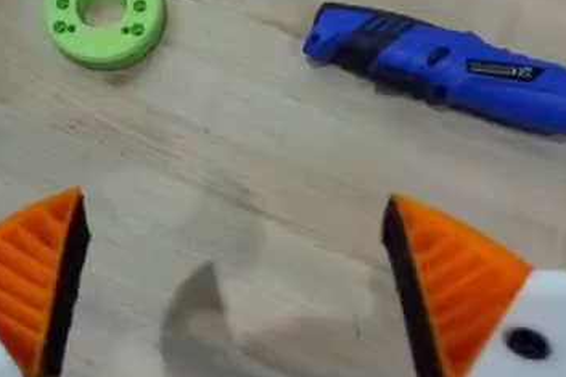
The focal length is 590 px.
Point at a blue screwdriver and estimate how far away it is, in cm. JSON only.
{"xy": [433, 62], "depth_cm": 40.0}
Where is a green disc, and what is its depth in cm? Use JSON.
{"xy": [111, 45], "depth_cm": 42.7}
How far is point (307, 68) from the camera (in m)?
0.44
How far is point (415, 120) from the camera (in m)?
0.43
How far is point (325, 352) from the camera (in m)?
0.40
